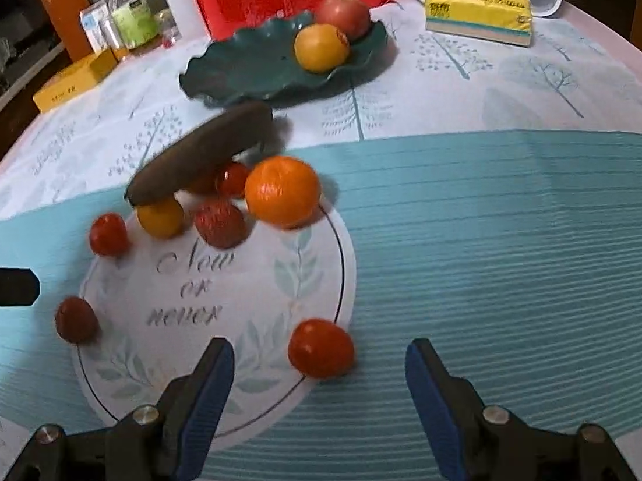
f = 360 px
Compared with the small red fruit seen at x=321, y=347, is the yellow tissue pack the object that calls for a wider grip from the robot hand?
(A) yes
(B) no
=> (A)
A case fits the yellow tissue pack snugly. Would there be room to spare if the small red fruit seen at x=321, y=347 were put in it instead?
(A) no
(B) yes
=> (B)
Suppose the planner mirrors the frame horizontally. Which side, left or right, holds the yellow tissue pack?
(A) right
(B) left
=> (B)
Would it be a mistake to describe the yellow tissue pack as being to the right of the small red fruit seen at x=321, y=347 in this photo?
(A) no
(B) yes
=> (A)
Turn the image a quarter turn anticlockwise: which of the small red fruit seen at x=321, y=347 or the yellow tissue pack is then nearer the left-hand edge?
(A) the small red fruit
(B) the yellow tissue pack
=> (B)
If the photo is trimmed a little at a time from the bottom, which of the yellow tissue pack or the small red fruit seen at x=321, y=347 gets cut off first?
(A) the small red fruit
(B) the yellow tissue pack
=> (A)
